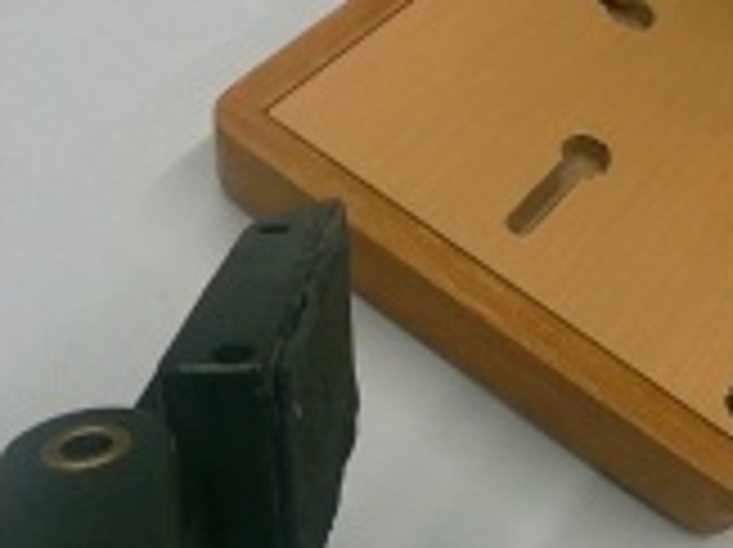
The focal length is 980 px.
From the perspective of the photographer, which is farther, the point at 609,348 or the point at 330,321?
the point at 609,348

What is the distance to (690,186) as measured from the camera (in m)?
0.19

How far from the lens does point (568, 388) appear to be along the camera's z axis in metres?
0.16

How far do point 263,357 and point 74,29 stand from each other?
16.5 cm

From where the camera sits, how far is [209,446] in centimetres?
8.1

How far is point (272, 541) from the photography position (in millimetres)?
83

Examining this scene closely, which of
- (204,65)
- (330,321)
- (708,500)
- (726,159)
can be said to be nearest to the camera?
(330,321)

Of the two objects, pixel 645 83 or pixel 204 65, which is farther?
pixel 204 65

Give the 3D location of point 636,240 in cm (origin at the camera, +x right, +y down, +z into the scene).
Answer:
(5.0, -0.6, 17.7)

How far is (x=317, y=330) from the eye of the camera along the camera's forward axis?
9.3 centimetres

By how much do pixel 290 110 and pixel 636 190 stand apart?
2.65 inches

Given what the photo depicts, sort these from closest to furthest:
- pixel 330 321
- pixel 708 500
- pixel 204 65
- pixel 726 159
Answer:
pixel 330 321 → pixel 708 500 → pixel 726 159 → pixel 204 65

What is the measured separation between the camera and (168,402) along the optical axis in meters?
0.08

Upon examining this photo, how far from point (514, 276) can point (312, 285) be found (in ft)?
0.27

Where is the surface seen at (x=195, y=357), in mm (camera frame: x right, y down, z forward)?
(-14, 7, 82)

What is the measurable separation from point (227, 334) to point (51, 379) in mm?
101

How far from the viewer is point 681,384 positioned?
0.16 m

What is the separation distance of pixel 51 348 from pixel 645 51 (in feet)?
0.44

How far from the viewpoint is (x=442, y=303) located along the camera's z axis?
171mm

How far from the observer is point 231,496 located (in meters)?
0.08

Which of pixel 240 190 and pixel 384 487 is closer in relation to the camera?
pixel 384 487

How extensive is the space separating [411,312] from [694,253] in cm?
5.4

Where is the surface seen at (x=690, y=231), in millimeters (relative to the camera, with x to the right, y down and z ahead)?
(61, -8, 180)
